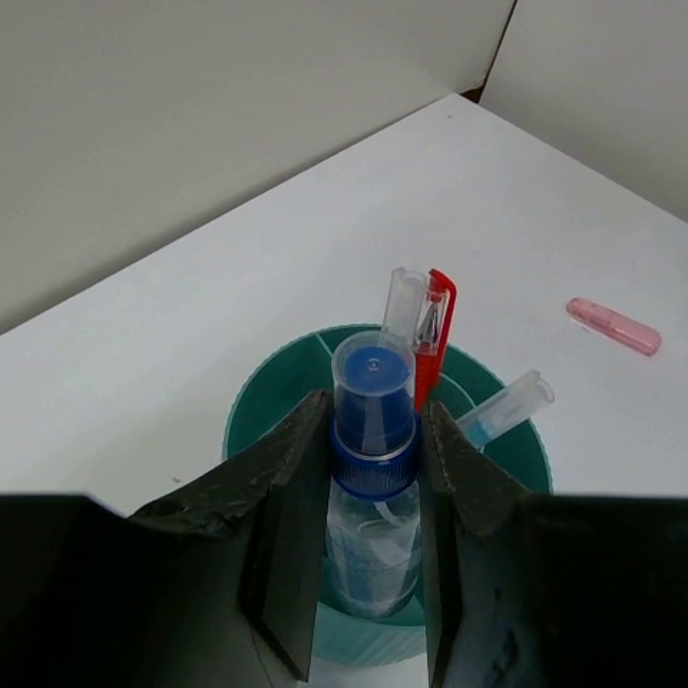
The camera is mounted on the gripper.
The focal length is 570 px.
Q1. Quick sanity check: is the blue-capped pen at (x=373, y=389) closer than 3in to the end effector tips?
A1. Yes

